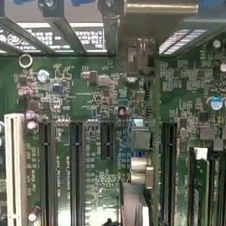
Report the depth value at the motherboard at [58, 92]. Tell me briefly.
=> Estimated at 8.8 inches.
Can you tell how far the point at [184, 43] is from the camera? Tell me briefly.
=> Somewhere near 6.6 inches.
How distant is the motherboard at [58, 92] from the point at [66, 101]? Answer in a sentence.
=> That's roughly 0.3 inches.
The point at [39, 36] and the point at [21, 214]: which of them is farther from the lens? Answer in a sentence.
=> That would be the point at [21, 214].
Find the depth of the point at [13, 162]. Tell me briefly.
=> Roughly 8.5 inches.
